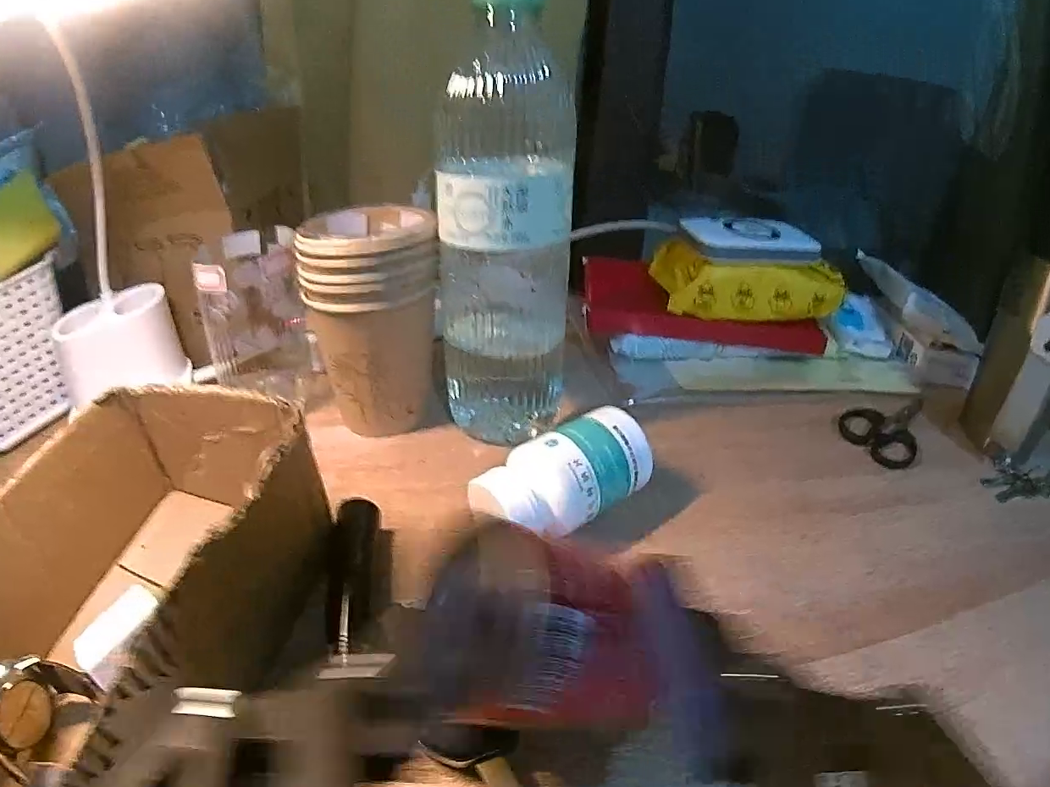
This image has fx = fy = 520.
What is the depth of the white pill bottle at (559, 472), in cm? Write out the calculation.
Physical size ~ 4.1 cm
Edges: (538, 438), (590, 520)
Size in pixels = sqrt((590 - 538)**2 + (520 - 438)**2) = 97 px
Depth = focal length * physical size / size in pixels = 520 * 4.1 / 97 = 22.0 cm
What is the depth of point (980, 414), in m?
0.290
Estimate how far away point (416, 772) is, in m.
0.139
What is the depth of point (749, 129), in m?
0.443
